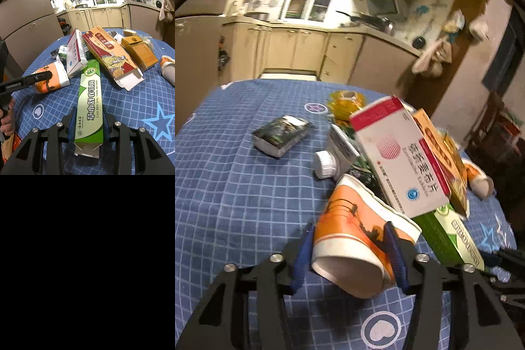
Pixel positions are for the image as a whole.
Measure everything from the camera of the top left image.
### From where this photo was taken, how far away is the spot at [119, 97]?
12.6 cm.

### Estimate the true distance between the gold box @ [139, 52] and the spot at [49, 92].
21.2 cm.

### Tell me which of the spot at [49, 92] and the gold box @ [139, 52] is more distant from the lens.
The spot at [49, 92].

### Report the depth difference of the spot at [101, 80] with respect to the long green toothpaste box @ [90, 102].
4.7 cm.

### which one is more distant the spot at [104, 27] or the spot at [136, 72]
The spot at [104, 27].

